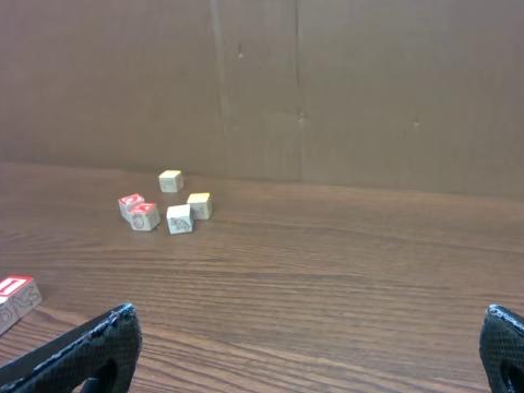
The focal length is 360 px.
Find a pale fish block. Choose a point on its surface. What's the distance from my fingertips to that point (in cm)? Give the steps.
Where the fingertips would meet: pixel (307, 325), depth ≈ 9.5 cm
Pale fish block: pixel (144, 214), depth ≈ 49.5 cm
Ahead = object depth − fingertip depth = 49.5 − 9.5 = 40.0 cm
Right of the fingertips ≈ -22.8 cm
Down from the fingertips ≈ -0.8 cm
Straight-line distance = √(ahead² + right² + down²) = √(40.0² + (-22.8)² + (-0.8)²) = 46.0 cm
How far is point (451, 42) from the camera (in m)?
0.504
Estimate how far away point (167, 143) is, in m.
0.700
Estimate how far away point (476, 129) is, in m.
0.545
